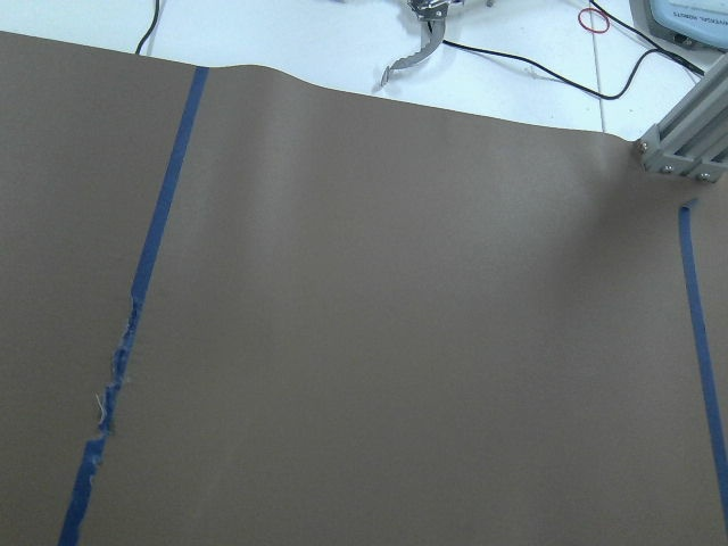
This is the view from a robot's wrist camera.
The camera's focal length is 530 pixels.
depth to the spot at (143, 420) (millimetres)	313
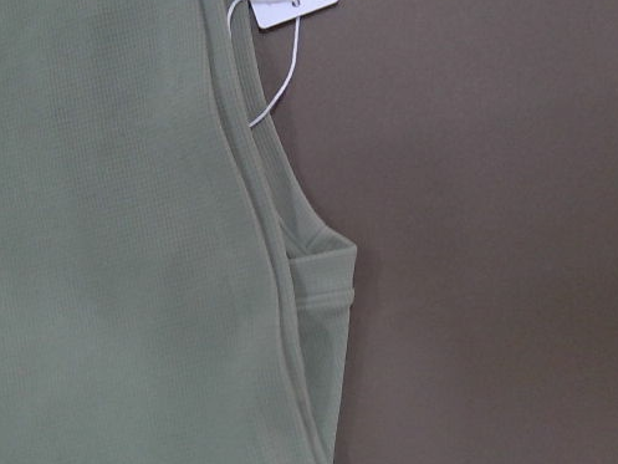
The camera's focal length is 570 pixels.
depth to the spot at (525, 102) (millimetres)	267
